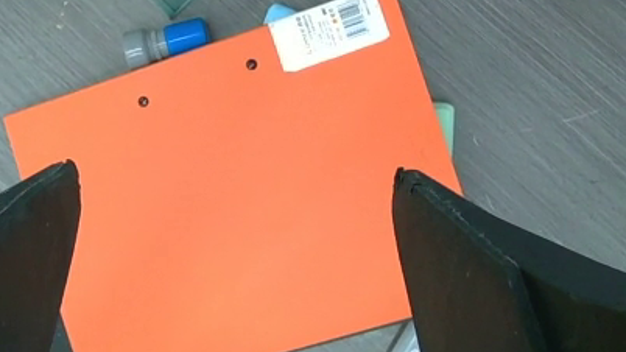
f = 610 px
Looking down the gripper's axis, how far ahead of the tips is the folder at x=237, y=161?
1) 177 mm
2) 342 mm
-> 1
